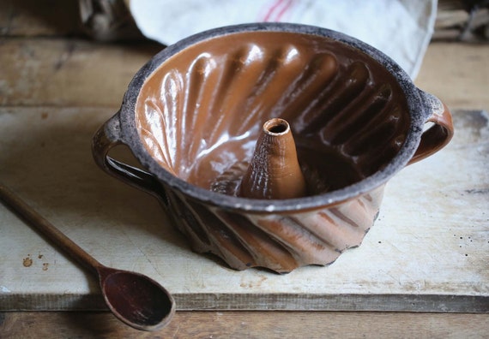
Input: Which has more distance from the camera: the ceramic bundt cake pan located at (245, 105) or the spoon bowl located at (136, 299)? Tell me briefly.
Output: Looks like the ceramic bundt cake pan.
Input: Which has more distance from the camera: the central cone tube located at (274, 165) or the surface at (16, 11)? Tell me briefly.
Output: Looks like the surface at (16, 11).
Input: The surface at (180, 55) and the surface at (269, 208): which is further from the camera? Tell me briefly.
Output: The surface at (180, 55), I'd say.
Input: Where along the depth axis is the pan handle located at (117, 167), counting from the camera? Roughly is fine. Tell me briefly.
Output: 74cm, roughly.
Input: What's the depth to the surface at (353, 127)? Roughly is fine. Tell me briefly.
Output: Close to 81cm.
Input: Judging from the image, how far is the central cone tube located at (274, 165) from the surface at (353, 127)? Roughly is fine. Tell me briefly.
Output: Around 10cm, point to point.
Input: what's the real distance the spoon bowl located at (136, 299) to the ceramic bundt cake pan located at (245, 105)
Roughly is fine. Tell me briefly.
Output: Around 21cm, point to point.
